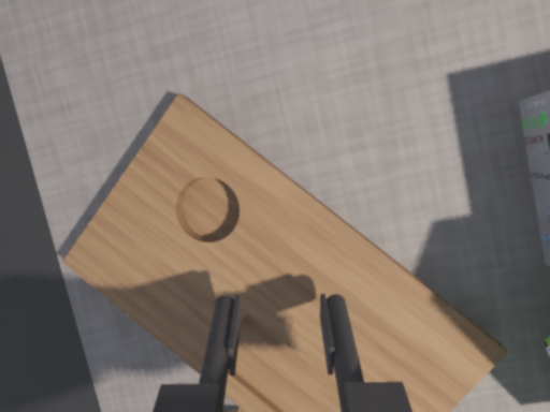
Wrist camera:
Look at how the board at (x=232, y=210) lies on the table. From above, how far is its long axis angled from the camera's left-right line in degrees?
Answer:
38
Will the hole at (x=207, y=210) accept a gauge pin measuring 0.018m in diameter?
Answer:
Yes.
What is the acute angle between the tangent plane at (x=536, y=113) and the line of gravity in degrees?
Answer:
0
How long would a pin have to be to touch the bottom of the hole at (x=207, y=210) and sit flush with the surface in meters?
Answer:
0.011
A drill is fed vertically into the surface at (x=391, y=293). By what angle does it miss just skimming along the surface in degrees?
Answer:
90
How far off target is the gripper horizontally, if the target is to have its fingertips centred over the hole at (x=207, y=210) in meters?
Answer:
0.055
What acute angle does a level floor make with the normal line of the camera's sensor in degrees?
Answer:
80
